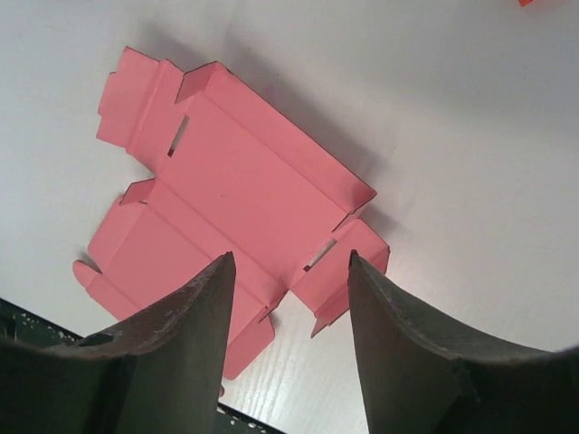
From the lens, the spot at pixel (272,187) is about 25.0 cm away.
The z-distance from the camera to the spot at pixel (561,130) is 20.7 cm.
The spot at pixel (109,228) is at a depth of 30.7 cm.
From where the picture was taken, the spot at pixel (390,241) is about 25.1 cm away.
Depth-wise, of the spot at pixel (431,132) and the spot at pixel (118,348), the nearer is the spot at pixel (118,348).
